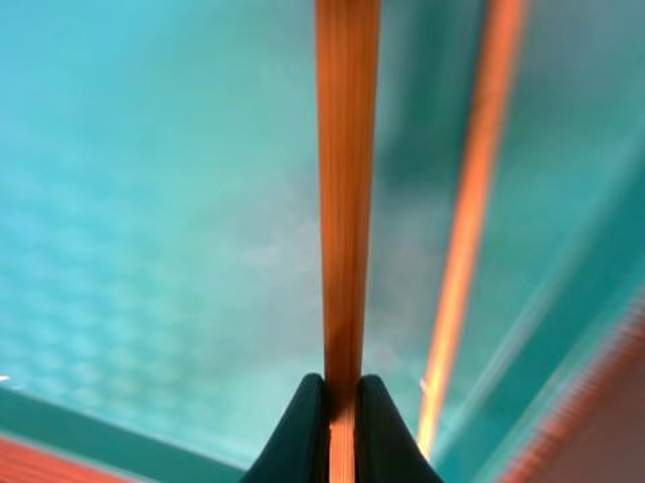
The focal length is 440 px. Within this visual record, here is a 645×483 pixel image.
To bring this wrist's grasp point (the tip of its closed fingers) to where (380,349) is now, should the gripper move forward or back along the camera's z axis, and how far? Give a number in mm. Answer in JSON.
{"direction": "forward", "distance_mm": 59}

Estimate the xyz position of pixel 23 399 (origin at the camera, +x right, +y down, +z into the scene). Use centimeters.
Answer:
(-13.4, 7.1, 20.0)

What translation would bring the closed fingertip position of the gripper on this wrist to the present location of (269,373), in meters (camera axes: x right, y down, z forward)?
(-0.023, 0.015, 0.068)

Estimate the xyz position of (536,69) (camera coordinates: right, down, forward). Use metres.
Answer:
(0.055, -0.044, 0.109)

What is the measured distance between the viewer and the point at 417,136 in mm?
121

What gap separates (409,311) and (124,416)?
0.138 metres

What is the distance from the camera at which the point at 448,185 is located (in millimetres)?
126

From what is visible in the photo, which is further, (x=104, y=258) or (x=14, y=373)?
(x=14, y=373)

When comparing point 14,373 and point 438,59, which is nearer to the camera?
point 438,59

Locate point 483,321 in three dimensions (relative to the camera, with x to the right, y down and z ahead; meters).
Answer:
(0.055, 0.027, 0.146)

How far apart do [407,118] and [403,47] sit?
0.72 inches

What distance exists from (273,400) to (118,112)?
0.115 metres

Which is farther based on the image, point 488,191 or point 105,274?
point 105,274

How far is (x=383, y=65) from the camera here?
0.371 ft

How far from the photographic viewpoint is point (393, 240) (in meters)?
0.135

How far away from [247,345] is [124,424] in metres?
0.086

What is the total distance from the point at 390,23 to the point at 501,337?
0.350ft

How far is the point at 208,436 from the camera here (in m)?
0.189

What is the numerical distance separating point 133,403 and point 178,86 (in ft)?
0.455

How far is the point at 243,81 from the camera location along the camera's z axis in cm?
11.9

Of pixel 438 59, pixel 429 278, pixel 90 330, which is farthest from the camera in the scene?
pixel 90 330

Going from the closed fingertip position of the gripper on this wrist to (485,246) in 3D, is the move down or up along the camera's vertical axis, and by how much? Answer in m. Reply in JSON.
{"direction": "up", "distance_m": 0.033}

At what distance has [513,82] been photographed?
11.1 centimetres

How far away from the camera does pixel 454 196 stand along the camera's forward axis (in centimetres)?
12.7

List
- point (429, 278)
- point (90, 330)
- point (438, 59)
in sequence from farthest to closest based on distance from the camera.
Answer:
point (90, 330)
point (429, 278)
point (438, 59)

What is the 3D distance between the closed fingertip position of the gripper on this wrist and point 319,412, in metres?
0.013

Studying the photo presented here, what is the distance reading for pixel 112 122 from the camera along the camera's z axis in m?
0.128
